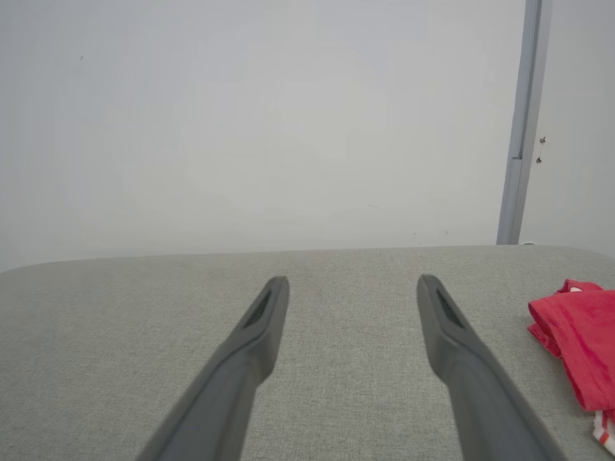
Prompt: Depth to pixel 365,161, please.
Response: Roughly 60.6 centimetres.

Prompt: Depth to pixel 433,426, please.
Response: Roughly 21.3 centimetres.

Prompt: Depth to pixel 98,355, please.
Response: Roughly 33.3 centimetres.

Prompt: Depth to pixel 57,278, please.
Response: Roughly 54.1 centimetres.

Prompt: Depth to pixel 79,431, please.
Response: Roughly 25.9 centimetres.

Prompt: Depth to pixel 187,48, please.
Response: Roughly 57.3 centimetres.

